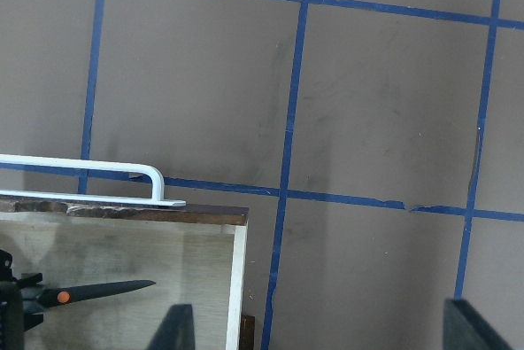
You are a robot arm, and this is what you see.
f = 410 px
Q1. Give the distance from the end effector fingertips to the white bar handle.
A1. The fingertips are 9.5 inches from the white bar handle.

